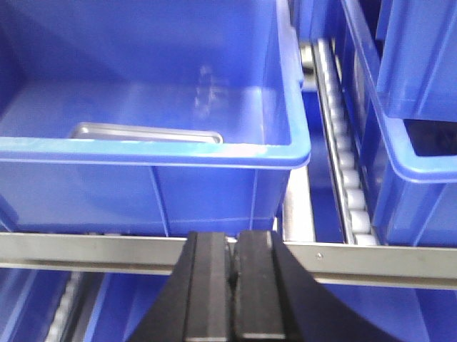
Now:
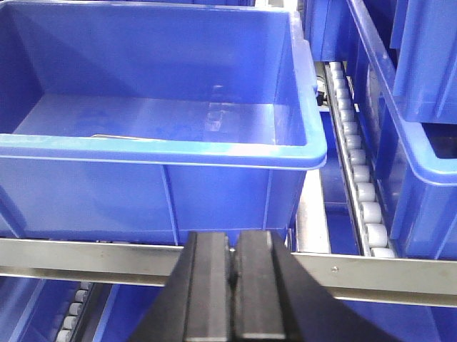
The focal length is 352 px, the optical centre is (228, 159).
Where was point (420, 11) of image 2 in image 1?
[404, 12]
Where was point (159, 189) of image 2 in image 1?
[148, 186]
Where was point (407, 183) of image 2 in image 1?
[388, 176]
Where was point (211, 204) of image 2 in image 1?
[199, 198]
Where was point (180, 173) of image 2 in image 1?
[168, 172]
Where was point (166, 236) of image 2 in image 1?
[156, 227]
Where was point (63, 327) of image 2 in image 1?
[60, 305]
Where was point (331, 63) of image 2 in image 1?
[320, 44]
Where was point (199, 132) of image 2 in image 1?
[188, 121]
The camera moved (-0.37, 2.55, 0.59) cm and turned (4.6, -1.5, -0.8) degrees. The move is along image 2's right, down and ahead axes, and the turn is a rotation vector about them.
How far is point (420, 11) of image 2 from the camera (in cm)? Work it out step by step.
In image 1: (404, 12)
Lens distortion: small
Corrected for the turn = (404, 12) rotated by (-4.6, 1.5, 0.8) degrees = (412, 45)
Parallax in y = 45 - 11 = 34 px
Pixels from centre = 45 - 159 = -114 px
Depth = (focal length * move down - pixels from centre * move ahead) / parallax = (352 * 2.55 - (-114) * 0.59) / 34 = (897.6 - (-67.26)) / 34 = 964.86 / 34 = 28.4 cm
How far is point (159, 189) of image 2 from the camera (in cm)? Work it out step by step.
In image 1: (148, 186)
Lens distortion: small
Corrected for the turn = (148, 186) rotated by (-4.6, 1.5, 0.8) degrees = (156, 213)
Parallax in y = 213 - 189 = 24 px
Pixels from centre = 213 - 159 = 54 px
Depth = (focal length * move down - pixels from centre * move ahead) / parallax = (352 * 2.55 - 54 * 0.59) / 24 = (897.6 - 31.86) / 24 = 865.74 / 24 = 36.1 cm
